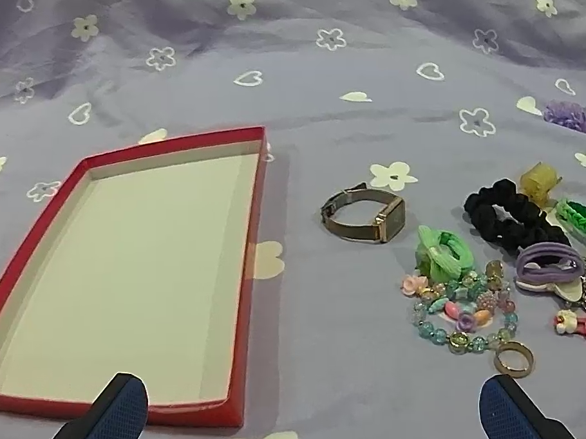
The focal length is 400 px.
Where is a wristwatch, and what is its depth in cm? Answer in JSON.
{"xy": [387, 223], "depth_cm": 27.1}
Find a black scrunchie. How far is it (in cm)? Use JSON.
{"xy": [527, 228], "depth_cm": 25.2}
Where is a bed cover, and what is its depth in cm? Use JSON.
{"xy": [66, 22], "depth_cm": 44.0}
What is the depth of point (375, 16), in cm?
52.2
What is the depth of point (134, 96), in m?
0.469
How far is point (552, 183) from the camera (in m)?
0.291
